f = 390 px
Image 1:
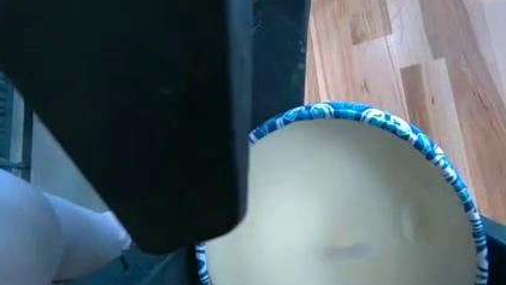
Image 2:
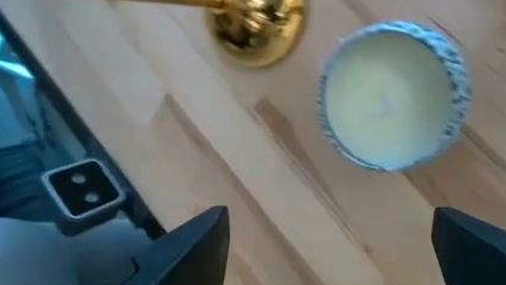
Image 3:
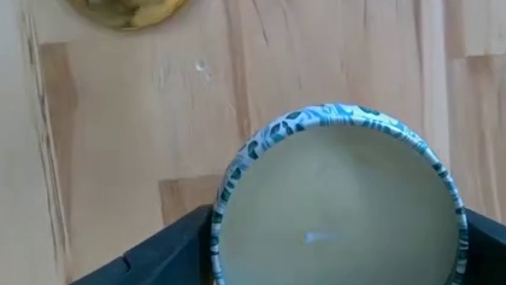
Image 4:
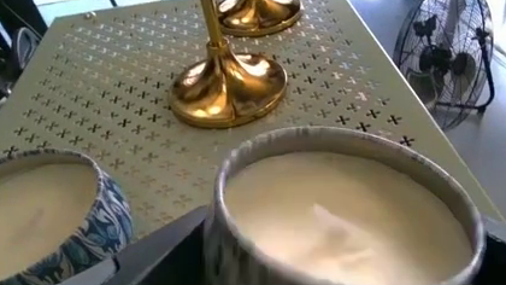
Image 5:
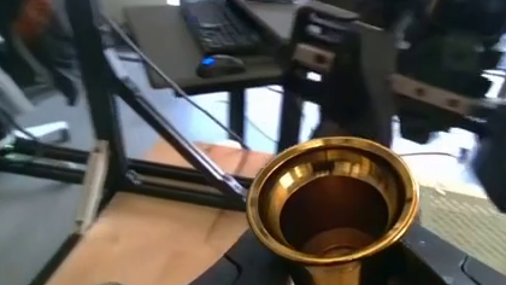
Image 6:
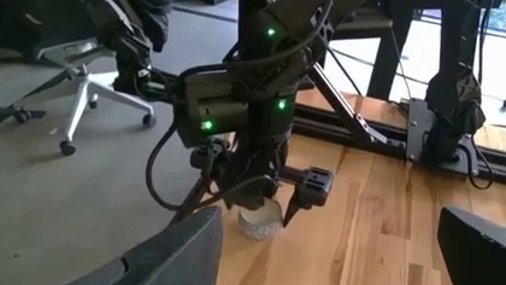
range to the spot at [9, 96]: 231.4 cm
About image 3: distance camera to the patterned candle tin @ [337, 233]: 9.1 cm
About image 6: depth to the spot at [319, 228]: 56.7 cm
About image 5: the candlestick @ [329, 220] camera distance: 9.3 cm
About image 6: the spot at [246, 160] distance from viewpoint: 45.9 cm
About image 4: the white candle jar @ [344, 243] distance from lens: 8.6 cm
